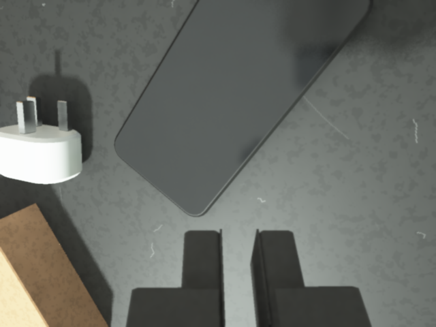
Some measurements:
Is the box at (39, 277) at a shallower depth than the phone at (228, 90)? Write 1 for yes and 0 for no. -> 0
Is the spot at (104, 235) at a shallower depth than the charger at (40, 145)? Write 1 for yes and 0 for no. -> 0
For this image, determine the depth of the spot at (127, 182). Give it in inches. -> 8 inches
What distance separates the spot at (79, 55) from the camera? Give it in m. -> 0.20 meters
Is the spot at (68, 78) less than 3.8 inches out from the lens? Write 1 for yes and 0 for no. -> 0
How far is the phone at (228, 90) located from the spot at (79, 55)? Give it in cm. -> 9 centimeters
